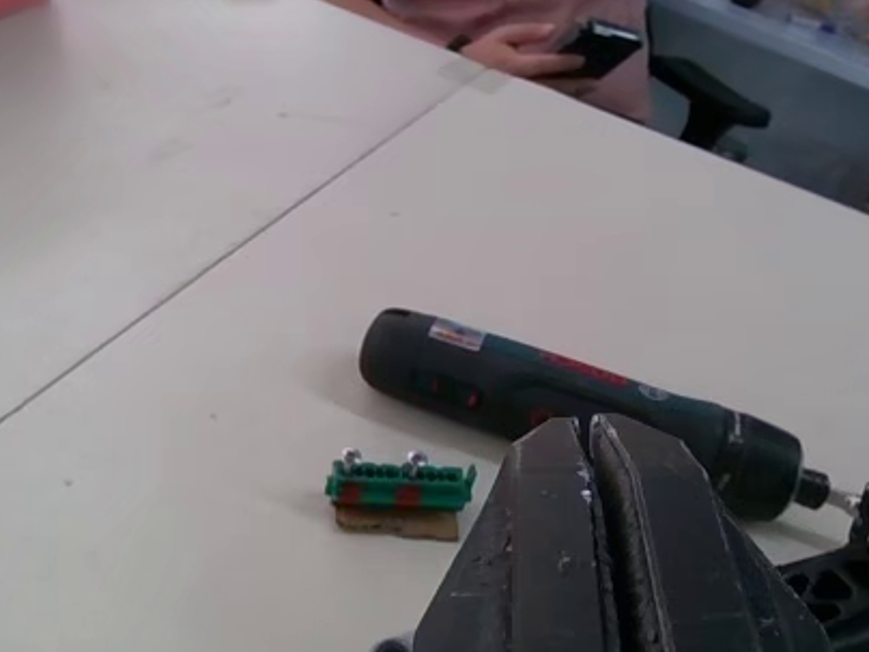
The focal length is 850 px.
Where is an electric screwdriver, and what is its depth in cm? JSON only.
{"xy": [485, 379], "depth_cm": 30.8}
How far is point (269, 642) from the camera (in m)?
0.233
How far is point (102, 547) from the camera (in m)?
0.241
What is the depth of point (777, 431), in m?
0.321
